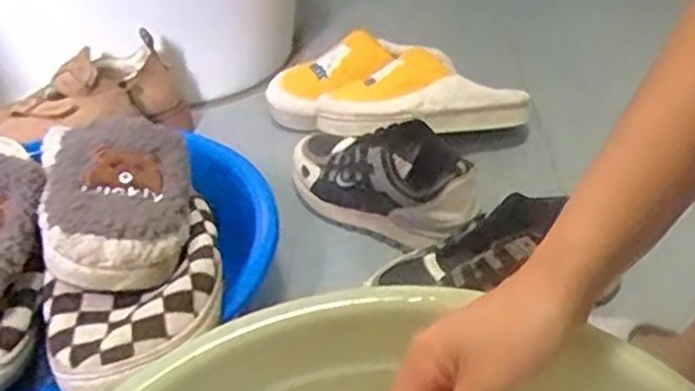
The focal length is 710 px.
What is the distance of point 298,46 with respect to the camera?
3.501 feet

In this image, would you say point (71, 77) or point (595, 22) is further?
point (595, 22)

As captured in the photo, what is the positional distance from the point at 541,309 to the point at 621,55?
3.640 feet

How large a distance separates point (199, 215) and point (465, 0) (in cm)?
85.2

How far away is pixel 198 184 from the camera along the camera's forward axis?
620mm

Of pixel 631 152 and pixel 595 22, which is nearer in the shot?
pixel 631 152

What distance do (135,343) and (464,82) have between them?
0.469 metres

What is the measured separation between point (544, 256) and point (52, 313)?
34.1cm

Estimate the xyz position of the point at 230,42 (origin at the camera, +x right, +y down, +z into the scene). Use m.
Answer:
(-0.155, -0.205, 0.962)

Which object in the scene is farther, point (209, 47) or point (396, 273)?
point (209, 47)

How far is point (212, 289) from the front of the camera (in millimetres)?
522

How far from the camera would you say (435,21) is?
49.79 inches

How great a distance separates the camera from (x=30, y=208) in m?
0.545

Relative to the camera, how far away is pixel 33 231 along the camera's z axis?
0.540 m

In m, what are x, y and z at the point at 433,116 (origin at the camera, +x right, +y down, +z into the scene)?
(0.095, -0.087, 0.782)

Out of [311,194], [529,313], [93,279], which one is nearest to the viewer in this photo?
[529,313]

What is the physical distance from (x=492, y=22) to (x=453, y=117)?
0.568 m

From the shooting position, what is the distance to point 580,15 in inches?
52.05

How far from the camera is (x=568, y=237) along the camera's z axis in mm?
358

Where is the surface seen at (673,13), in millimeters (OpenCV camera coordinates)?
(627, -350, 1341)

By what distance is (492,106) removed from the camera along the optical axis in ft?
2.669

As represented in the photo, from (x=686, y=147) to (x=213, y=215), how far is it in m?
0.383

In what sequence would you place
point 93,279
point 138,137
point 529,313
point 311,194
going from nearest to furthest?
1. point 529,313
2. point 93,279
3. point 138,137
4. point 311,194
